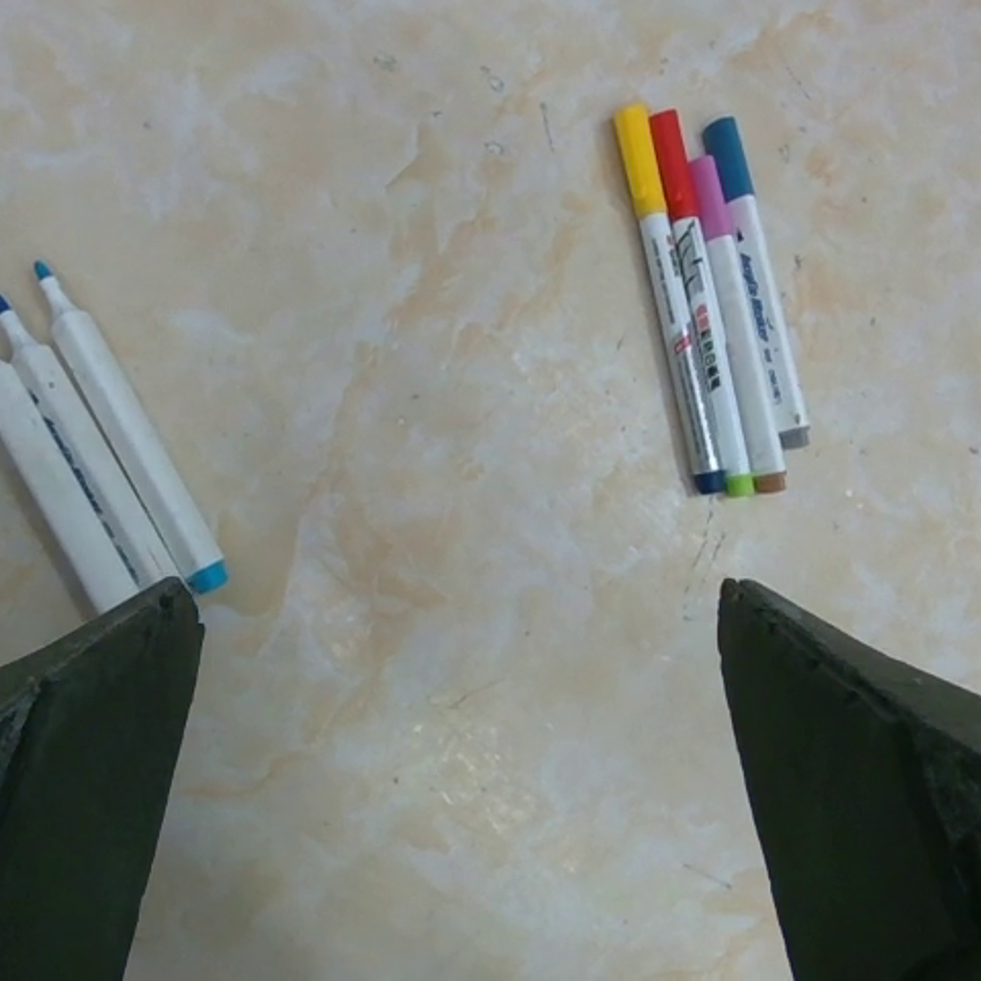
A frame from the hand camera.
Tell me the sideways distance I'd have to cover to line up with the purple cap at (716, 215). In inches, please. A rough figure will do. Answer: Right by 4 inches
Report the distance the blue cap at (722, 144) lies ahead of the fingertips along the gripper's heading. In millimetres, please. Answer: About 221 millimetres
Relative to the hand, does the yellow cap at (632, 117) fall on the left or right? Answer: Right
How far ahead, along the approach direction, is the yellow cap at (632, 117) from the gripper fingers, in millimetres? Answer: About 217 millimetres
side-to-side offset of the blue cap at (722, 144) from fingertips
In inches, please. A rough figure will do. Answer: Right by 4 inches
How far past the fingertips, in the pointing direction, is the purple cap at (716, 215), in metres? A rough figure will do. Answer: About 0.19 metres
